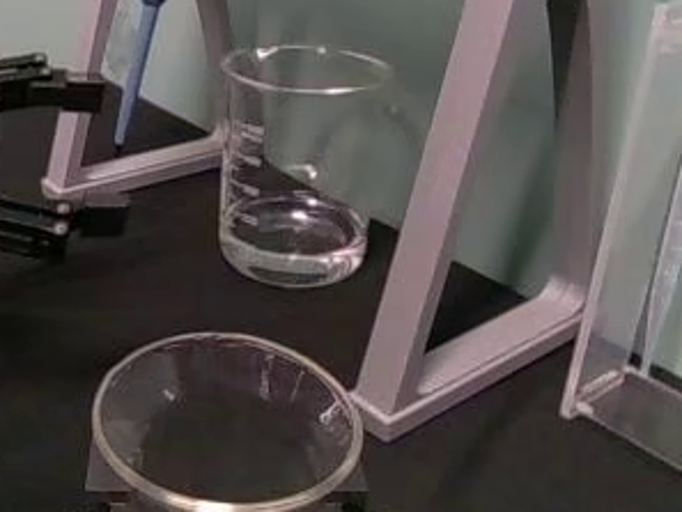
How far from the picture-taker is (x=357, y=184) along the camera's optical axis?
51.3 centimetres

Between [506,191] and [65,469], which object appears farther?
[506,191]

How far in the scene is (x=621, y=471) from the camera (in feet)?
1.34

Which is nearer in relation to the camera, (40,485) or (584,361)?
(40,485)

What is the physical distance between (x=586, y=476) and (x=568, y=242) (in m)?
0.13

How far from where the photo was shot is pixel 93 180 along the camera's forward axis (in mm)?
583

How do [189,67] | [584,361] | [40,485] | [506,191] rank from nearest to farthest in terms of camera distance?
[40,485] → [584,361] → [506,191] → [189,67]

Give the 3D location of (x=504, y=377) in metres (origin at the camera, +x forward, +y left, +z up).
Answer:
(0.457, -0.075, -0.057)

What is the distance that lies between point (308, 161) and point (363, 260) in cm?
9.2

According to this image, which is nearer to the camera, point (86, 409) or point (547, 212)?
point (86, 409)

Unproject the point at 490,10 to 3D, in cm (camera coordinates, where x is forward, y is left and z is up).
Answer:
(35.5, -5.7, 9.5)

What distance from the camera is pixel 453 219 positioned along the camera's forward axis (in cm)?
37.9

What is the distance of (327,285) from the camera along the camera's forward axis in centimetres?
52.0

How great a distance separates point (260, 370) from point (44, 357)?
0.905 ft

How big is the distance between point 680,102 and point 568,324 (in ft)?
0.46

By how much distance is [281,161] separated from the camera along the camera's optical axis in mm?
481

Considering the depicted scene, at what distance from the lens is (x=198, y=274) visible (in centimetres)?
51.2

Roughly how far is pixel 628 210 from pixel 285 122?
16.8 centimetres

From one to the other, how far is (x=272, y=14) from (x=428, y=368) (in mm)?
310

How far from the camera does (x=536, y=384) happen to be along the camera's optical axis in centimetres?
45.4

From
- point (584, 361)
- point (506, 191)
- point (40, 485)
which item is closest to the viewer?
point (40, 485)

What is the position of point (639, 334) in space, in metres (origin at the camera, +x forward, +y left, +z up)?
(0.450, -0.135, -0.035)

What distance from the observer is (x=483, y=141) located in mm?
372
